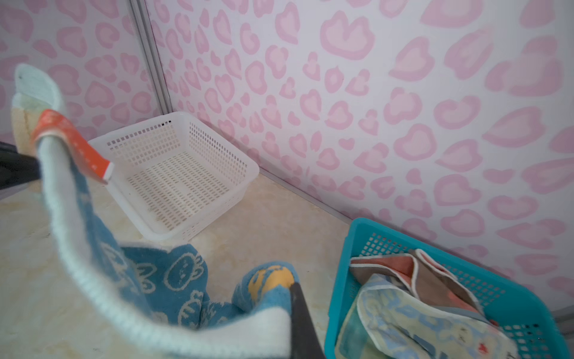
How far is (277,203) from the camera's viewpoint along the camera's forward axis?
555 millimetres

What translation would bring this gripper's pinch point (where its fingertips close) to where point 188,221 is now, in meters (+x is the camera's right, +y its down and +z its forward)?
(-0.176, 0.021, 0.273)

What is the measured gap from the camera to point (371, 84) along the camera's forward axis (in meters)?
0.381

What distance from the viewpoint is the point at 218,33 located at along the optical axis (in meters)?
0.497

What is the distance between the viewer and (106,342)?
0.322 m

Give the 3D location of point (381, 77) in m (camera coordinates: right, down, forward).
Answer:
(0.175, -0.175, 0.368)

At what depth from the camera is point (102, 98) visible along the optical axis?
0.605 meters

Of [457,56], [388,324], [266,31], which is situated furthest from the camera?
[266,31]

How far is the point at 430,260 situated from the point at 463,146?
0.209m

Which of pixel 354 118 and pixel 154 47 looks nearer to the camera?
pixel 354 118

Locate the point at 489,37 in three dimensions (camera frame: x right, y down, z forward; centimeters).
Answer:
(28.2, -18.4, 27.7)

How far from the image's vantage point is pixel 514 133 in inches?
12.27

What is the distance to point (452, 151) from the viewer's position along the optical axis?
1.204 ft

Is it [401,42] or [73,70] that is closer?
[401,42]

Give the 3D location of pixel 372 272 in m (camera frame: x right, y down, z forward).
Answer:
(0.183, 0.183, 0.421)

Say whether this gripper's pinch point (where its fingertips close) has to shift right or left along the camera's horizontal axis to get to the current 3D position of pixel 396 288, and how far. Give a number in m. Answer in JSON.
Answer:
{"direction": "right", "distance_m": 0.194}

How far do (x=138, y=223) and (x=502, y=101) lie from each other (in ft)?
2.014

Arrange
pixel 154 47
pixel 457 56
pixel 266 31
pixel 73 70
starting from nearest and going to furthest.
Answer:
1. pixel 457 56
2. pixel 266 31
3. pixel 73 70
4. pixel 154 47

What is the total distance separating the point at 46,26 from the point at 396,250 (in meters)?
0.915

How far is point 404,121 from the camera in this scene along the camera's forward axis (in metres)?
0.383

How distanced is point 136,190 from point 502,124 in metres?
0.758

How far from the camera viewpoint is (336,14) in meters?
0.355

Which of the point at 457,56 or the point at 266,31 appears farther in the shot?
the point at 266,31

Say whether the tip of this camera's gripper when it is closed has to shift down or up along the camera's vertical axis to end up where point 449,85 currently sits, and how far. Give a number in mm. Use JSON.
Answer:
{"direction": "up", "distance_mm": 193}

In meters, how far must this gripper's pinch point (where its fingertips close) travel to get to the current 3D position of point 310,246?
0.405

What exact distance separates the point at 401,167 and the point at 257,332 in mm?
453

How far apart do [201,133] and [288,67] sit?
303 millimetres
